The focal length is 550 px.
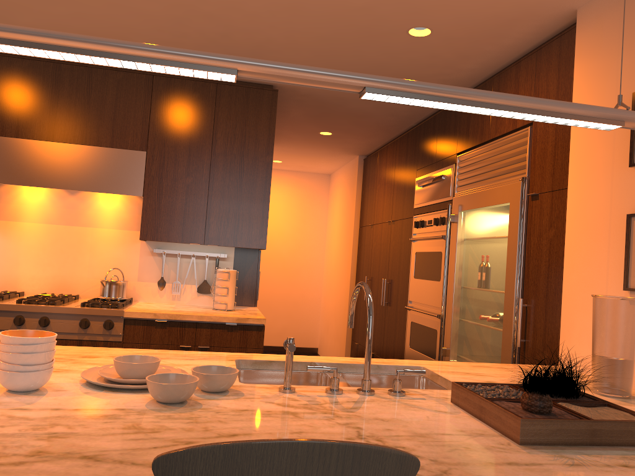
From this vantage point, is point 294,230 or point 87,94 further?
point 294,230

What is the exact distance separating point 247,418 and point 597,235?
175cm

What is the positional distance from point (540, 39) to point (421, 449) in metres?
2.53

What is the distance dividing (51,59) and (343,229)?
396cm

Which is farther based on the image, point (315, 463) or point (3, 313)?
point (3, 313)

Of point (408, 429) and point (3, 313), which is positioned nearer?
point (408, 429)

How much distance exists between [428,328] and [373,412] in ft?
9.00

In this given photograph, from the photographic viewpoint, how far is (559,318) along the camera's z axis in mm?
2620

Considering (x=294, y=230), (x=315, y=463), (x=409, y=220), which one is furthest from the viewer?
(x=294, y=230)

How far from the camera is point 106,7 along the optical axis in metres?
2.96

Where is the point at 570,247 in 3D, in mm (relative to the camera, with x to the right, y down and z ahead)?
(1158, 44, 2519)

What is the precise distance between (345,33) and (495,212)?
4.47 ft

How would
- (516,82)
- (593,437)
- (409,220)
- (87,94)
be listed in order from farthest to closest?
(409,220) → (87,94) → (516,82) → (593,437)

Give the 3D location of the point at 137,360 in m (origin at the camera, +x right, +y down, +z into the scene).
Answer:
(-0.56, 0.38, 1.71)

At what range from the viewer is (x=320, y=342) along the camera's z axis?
7.75 m

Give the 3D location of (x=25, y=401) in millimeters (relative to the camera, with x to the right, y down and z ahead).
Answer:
(-719, 403, 1352)

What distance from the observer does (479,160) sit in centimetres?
358

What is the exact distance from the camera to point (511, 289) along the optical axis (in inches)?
119

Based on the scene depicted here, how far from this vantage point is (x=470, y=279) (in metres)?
3.54

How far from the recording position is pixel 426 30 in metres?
3.01

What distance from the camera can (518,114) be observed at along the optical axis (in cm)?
177

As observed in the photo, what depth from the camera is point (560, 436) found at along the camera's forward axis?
4.30 feet

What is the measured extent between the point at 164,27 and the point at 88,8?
0.41 meters
